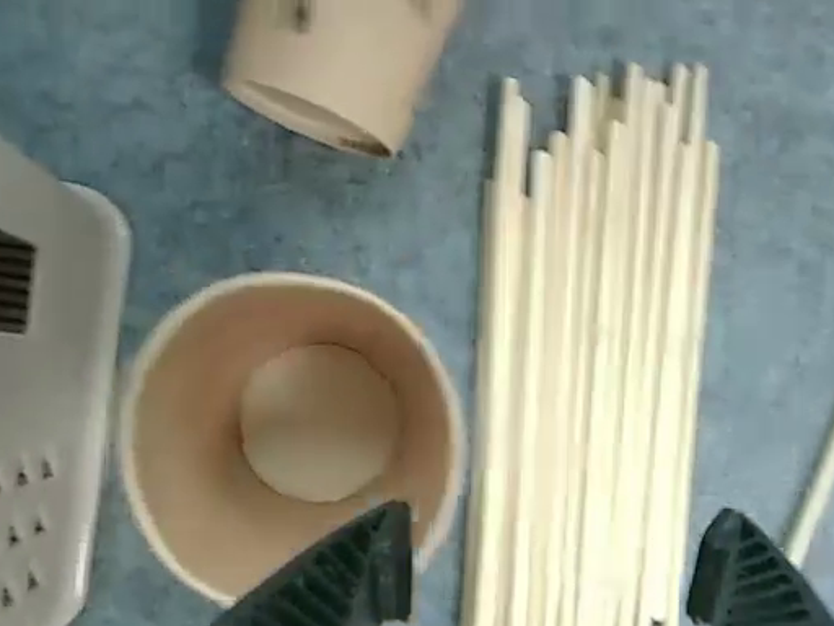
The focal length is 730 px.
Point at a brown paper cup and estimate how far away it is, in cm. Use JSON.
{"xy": [334, 69], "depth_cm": 20.2}
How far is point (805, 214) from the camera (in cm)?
26.5
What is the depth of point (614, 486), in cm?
25.7
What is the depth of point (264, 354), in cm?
23.9
